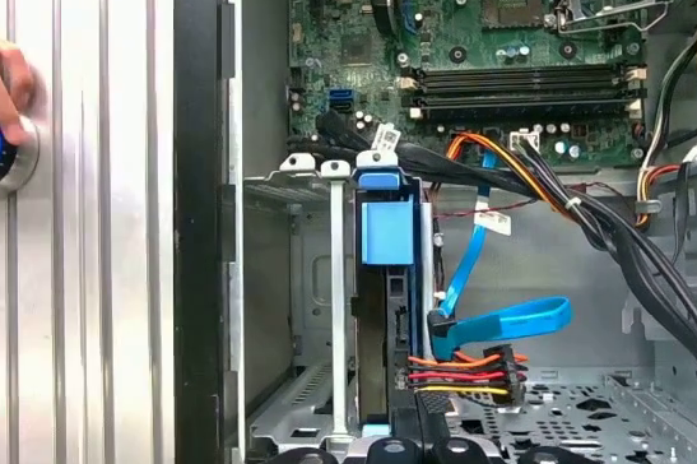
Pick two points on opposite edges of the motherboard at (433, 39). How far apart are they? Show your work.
True size ≈ 24.3 cm
Edges: (291, 39), (642, 39)
Size in the image = 642 − 291 = 351 px
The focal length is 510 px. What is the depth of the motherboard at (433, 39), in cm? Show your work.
Distance from the camera = focal length × true size ÷ size in the image = 510 × 24.3 ÷ 351 = 35.3 cm
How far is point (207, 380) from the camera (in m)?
0.200
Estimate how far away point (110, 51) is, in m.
0.399
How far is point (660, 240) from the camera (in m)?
0.296
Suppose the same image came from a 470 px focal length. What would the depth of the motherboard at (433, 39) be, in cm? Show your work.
Distance from the camera = focal length × true size ÷ size in the image = 470 × 24.3 ÷ 351 = 32.5 cm
